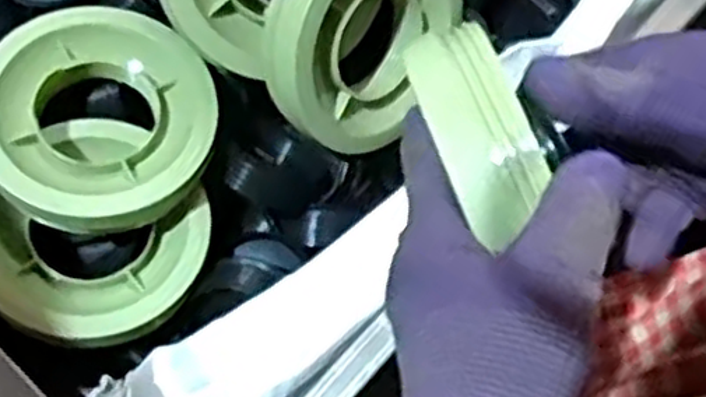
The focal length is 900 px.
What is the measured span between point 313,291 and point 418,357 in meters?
0.218

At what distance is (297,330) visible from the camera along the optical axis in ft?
1.634

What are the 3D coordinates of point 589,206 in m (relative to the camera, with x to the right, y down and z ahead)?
(0.078, 0.003, 0.295)

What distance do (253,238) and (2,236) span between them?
14.4 cm

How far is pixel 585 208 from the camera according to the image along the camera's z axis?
0.294 meters

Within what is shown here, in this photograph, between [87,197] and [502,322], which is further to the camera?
[87,197]

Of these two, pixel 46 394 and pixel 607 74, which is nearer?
pixel 607 74

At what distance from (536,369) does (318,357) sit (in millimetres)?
244

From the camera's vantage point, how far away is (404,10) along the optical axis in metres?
0.538

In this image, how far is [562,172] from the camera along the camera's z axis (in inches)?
12.02

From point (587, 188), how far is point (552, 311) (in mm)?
48

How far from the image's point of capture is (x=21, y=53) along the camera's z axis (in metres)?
0.522

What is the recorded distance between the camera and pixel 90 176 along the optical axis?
50.3 cm

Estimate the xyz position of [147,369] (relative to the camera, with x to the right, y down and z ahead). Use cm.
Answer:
(-11.2, 9.3, 49.2)

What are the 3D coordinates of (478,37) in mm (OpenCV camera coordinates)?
(48, -62, 345)

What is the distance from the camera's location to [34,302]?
1.620 feet

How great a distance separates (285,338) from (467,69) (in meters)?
0.224

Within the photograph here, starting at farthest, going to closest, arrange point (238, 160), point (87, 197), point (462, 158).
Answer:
point (238, 160) → point (87, 197) → point (462, 158)

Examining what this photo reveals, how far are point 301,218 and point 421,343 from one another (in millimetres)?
302

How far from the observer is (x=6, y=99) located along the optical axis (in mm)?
512

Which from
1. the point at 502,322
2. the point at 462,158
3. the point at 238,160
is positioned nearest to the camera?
the point at 502,322

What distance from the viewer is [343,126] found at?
20.79 inches

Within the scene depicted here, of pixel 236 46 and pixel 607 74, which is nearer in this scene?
pixel 607 74
